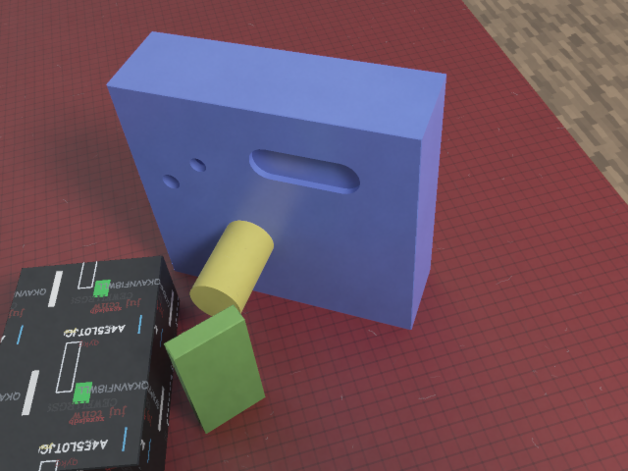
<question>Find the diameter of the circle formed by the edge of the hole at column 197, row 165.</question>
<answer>12 mm</answer>
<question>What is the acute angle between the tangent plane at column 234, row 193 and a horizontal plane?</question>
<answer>90 deg</answer>
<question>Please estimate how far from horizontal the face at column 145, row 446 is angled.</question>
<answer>89 deg</answer>
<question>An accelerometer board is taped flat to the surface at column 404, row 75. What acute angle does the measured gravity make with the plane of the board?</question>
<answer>90 deg</answer>
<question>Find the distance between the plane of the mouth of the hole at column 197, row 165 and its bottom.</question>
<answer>6 mm</answer>
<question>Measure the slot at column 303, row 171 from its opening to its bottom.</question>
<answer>5 mm</answer>
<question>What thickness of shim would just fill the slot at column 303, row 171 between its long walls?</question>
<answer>25 mm</answer>
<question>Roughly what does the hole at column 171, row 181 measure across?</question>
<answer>13 mm</answer>
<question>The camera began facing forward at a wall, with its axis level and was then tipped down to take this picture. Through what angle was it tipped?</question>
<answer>49 deg</answer>
